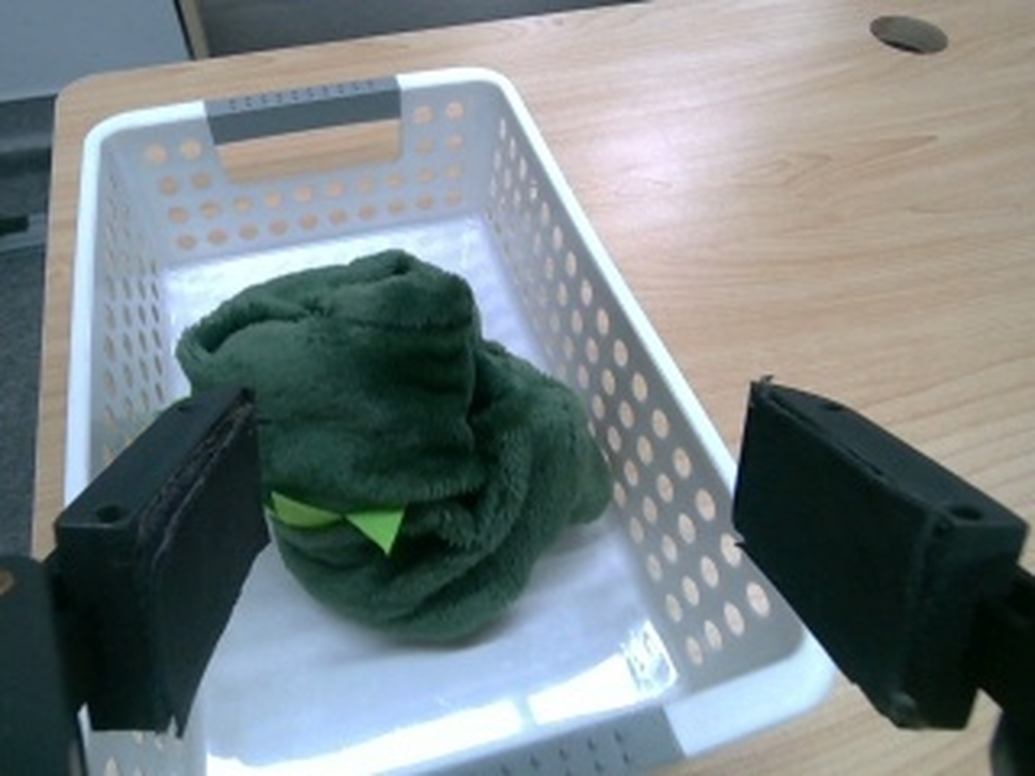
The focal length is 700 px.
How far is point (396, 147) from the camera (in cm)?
31.5
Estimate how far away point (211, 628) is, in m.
0.080
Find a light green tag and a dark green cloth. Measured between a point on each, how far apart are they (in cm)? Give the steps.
Light green tag: pixel (376, 525), depth: about 18.5 cm
Dark green cloth: pixel (415, 421), depth: about 18.3 cm
Difference across the image: about 2.9 cm
Depth difference = 18.5 - 18.3 = 0.2 cm
Straight-line distance = sqrt(difference across the image^2 + depth difference^2) = sqrt(2.9^2 + 0.2^2) = 2.9 cm
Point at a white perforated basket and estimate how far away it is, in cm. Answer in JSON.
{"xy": [648, 654], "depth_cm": 22.9}
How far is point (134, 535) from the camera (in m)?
0.065
